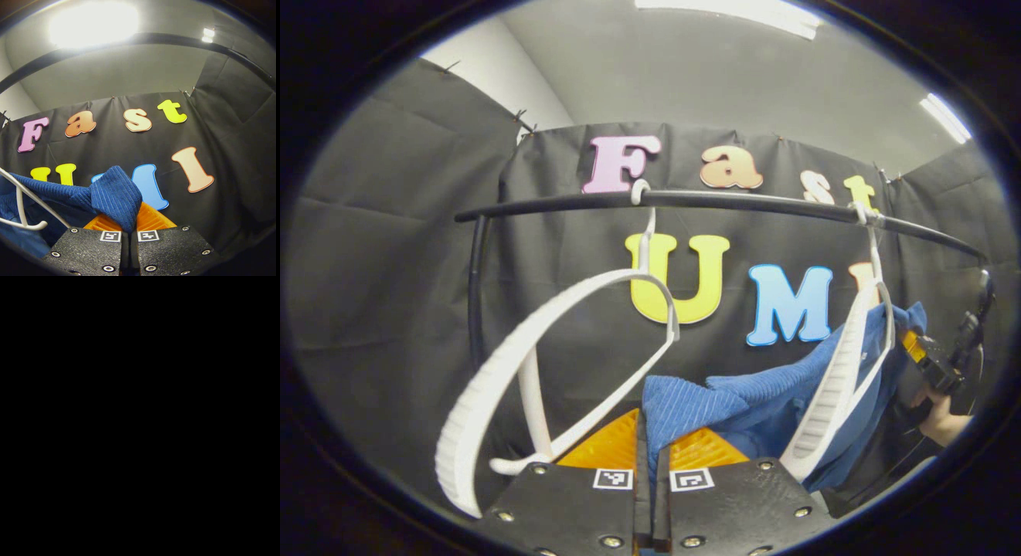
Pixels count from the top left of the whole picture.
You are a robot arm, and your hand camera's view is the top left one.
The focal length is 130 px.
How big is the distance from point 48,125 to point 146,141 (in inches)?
27.64

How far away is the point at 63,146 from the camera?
63.2cm

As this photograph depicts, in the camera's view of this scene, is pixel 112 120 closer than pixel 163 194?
No

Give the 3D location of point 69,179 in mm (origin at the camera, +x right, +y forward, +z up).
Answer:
(-345, 516, -238)

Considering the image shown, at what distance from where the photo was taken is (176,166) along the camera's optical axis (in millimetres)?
627

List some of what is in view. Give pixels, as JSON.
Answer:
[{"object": "garment", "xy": [115, 195]}]

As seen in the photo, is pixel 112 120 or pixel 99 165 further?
pixel 112 120

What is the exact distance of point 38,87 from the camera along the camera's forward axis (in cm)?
134.6

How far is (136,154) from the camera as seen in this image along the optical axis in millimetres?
660

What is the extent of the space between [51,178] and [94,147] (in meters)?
0.322

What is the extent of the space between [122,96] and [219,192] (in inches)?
41.01

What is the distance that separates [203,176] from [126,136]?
519 millimetres

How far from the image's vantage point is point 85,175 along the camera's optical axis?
552 mm

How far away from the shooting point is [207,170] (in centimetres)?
61.1

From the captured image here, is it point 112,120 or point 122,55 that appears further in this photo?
point 122,55

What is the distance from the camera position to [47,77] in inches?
49.61

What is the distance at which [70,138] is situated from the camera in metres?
0.674

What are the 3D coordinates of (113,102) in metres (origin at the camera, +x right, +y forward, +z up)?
(-0.184, 0.902, 0.308)
